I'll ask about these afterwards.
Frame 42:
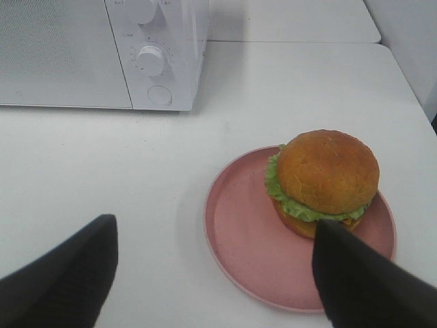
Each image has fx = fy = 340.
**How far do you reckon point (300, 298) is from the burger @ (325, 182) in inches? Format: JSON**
{"answer_in": 5}

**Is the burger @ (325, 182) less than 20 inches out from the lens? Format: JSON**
{"answer": true}

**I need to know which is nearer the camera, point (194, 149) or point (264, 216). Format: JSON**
{"answer": "point (264, 216)"}

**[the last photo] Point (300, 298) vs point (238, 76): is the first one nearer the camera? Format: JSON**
{"answer": true}

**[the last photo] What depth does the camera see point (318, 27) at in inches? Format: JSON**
{"answer_in": 27}

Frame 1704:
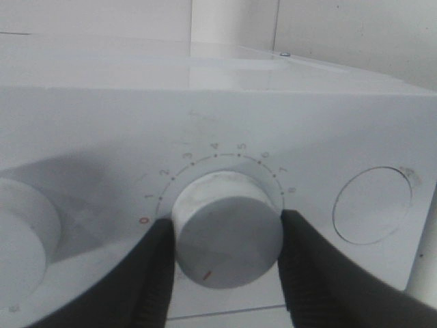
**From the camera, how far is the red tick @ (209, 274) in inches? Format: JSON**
{"answer_in": 4}

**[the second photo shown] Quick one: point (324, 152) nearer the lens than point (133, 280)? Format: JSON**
{"answer": false}

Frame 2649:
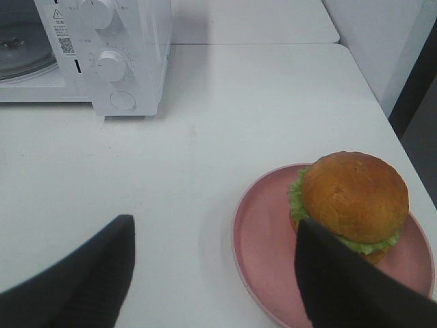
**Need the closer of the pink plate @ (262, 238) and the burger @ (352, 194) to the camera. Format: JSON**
{"answer": "burger"}

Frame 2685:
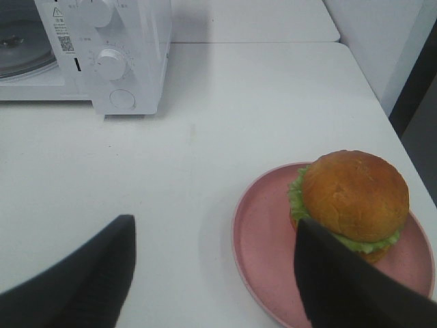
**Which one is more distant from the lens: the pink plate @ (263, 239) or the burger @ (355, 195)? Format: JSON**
{"answer": "pink plate"}

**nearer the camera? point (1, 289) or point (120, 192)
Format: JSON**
{"answer": "point (1, 289)"}

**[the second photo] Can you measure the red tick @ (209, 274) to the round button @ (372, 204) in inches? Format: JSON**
{"answer_in": 3}

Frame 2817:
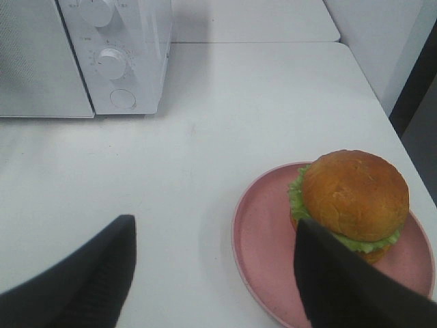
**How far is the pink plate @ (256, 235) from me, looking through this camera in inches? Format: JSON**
{"answer_in": 14}

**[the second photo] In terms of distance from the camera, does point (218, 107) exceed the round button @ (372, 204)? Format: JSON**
{"answer": false}

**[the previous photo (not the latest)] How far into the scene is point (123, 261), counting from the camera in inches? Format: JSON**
{"answer_in": 4}

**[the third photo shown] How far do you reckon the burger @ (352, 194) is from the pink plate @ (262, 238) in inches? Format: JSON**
{"answer_in": 4}

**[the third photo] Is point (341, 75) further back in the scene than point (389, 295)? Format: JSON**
{"answer": true}

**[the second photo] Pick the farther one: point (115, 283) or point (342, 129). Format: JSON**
{"answer": "point (342, 129)"}

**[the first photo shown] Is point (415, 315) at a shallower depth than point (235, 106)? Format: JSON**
{"answer": true}

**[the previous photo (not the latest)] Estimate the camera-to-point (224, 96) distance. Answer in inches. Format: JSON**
{"answer_in": 21}

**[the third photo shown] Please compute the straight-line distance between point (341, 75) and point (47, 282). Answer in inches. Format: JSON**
{"answer_in": 22}

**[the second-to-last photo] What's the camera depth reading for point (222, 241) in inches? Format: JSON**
{"answer_in": 14}

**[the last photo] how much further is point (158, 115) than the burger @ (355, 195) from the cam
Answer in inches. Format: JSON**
{"answer_in": 8}

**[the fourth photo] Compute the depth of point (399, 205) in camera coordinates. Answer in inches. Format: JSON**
{"answer_in": 11}

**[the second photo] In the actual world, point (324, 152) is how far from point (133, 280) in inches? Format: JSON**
{"answer_in": 3}

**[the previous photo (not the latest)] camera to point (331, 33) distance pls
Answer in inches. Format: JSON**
{"answer_in": 26}

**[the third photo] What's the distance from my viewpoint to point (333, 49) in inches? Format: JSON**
{"answer_in": 24}

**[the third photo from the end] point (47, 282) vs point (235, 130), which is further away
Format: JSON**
{"answer": "point (235, 130)"}

